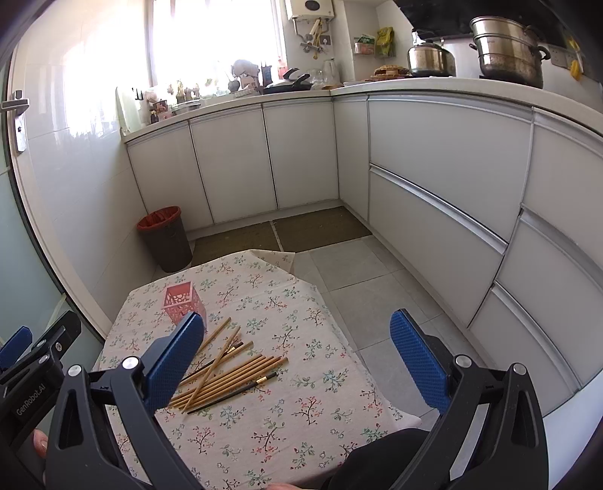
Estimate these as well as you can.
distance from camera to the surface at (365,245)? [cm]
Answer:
115.0
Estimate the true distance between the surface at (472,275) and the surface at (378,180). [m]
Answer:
0.577
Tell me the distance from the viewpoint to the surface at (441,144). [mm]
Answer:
522
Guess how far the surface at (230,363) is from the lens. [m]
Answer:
0.420
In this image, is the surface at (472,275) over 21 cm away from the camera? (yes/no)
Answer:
yes
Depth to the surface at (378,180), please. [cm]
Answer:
94.0
